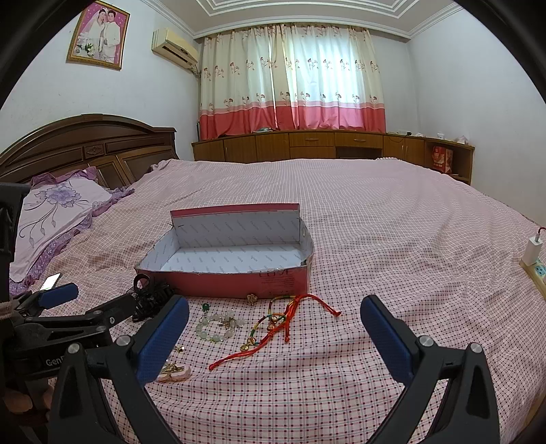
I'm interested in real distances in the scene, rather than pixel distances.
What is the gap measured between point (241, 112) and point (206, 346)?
2628 millimetres

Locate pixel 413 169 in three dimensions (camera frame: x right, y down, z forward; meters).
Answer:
(0.883, -0.429, 1.059)

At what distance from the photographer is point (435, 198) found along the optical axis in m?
0.560

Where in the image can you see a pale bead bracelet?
(218, 325)

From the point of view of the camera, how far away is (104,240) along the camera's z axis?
46.0 centimetres

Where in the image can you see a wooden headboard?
(85, 146)

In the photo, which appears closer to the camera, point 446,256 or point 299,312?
point 299,312

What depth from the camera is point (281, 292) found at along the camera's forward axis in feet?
0.909

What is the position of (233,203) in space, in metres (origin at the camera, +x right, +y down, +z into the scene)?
(-0.129, -0.107, 0.654)

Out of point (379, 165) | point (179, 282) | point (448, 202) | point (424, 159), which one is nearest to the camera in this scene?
point (179, 282)

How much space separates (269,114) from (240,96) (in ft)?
1.480

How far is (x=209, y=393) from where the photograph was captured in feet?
0.483

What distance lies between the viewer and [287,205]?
1.258 ft

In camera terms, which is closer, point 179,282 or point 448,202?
point 179,282

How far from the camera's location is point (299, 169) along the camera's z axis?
1056 millimetres

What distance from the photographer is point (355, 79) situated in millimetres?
2004

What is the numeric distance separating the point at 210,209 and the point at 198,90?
2.705m

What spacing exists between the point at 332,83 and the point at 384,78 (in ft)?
2.545

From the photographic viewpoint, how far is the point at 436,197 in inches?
22.52
